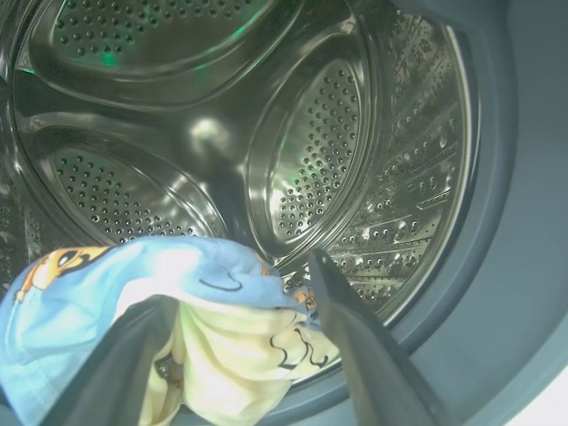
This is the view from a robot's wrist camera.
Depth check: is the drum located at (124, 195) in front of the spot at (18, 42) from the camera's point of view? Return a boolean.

False

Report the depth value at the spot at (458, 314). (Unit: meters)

Maybe 0.168m.

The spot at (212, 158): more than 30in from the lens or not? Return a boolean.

False

